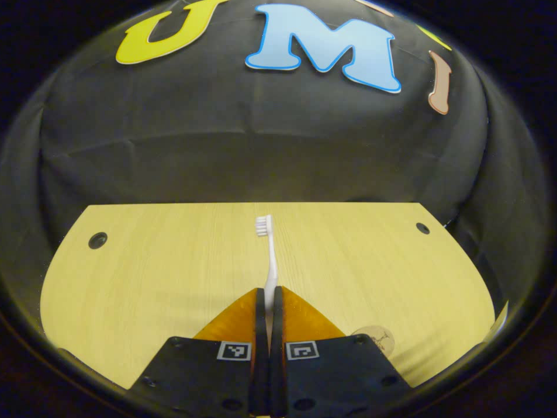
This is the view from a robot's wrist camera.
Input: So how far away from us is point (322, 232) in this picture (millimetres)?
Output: 419mm, roughly.
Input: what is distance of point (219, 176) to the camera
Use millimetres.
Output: Point (219, 176) sits about 455mm away.
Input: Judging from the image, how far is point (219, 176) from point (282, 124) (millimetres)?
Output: Around 216mm, point to point.
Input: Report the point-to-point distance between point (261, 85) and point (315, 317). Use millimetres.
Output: 473mm or so.
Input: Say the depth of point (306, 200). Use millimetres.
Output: Somewhere near 534mm.
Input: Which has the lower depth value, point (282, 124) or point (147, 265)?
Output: That would be point (147, 265).
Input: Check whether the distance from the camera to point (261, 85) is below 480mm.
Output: Yes.
